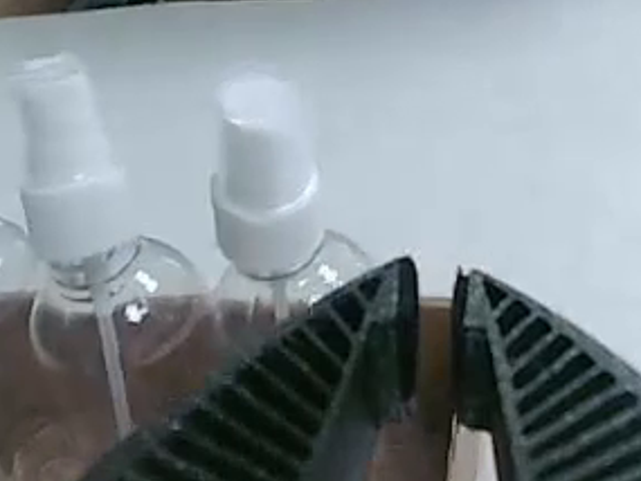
distance from the spot at (275, 16) to the spot at (66, 259) (centimeters)? Number only.
Answer:
31.7
How far off is the spot at (275, 16) from whoever took this picture (centimeters)? Number only.
Answer:
51.6
What's the camera depth reading for the spot at (581, 52) (centimeters)? Number only.
Answer:
44.8
Range to the spot at (28, 457) (centimeters)? Number only.
Answer:
27.9
How far from the camera would you say the spot at (615, 111) is (centimeters)? Number only.
Answer:
41.4
nearer the camera? the spot at (66, 259) or the spot at (432, 167)
Answer:
spot at (66, 259)
depth of the spot at (612, 333)
Give it in centimeters. Number only.
Answer:
33.1
